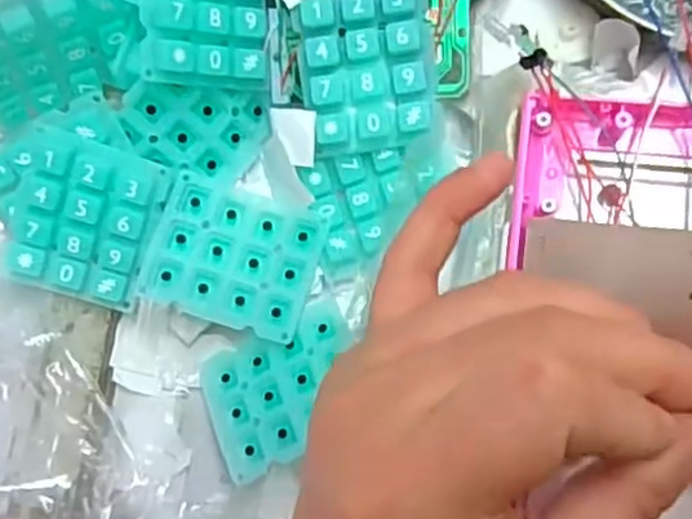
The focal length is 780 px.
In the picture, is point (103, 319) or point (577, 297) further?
point (103, 319)

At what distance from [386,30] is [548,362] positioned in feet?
0.567

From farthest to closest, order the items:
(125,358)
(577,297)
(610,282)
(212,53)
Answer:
(125,358), (212,53), (610,282), (577,297)

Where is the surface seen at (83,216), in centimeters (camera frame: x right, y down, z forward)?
(-9.3, -1.5, 28.2)

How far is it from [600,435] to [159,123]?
0.203m

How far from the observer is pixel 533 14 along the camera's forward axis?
0.296m

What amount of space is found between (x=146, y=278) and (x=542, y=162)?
14.7 cm

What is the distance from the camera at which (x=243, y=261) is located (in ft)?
0.958

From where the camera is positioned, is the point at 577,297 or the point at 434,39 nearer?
the point at 577,297

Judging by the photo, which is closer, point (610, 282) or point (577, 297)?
point (577, 297)

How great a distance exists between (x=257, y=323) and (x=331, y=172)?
6.3cm

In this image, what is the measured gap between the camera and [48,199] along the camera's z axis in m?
0.281

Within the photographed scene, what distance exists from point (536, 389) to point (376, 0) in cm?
18.4

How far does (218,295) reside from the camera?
29.0 centimetres

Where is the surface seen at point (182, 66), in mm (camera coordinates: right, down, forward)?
(-56, -66, 274)

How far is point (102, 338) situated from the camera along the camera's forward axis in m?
0.307

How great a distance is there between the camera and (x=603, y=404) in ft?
0.487

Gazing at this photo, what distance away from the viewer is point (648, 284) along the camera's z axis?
248mm

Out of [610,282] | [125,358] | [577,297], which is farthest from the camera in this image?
[125,358]

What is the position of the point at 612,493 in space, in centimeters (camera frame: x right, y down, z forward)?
(5.9, 5.1, 16.9)

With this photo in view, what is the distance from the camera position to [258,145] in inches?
12.16

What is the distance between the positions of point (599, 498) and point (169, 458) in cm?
18.5

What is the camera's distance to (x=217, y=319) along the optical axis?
0.290 metres
